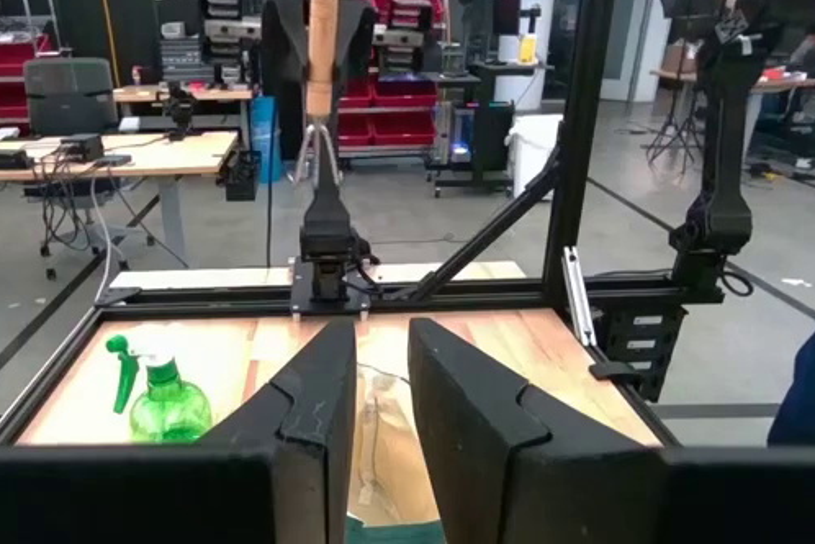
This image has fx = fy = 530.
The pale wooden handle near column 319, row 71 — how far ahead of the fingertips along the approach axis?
10.8 in
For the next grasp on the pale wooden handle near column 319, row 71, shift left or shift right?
left
